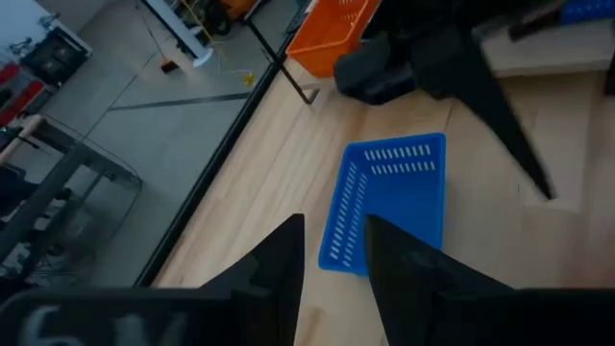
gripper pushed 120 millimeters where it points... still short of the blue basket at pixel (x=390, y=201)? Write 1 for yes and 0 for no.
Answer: 1
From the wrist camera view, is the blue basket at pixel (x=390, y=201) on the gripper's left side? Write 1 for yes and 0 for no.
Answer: 0
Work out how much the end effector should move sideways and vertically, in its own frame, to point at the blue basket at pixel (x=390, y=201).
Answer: 85 millimeters right and 99 millimeters down
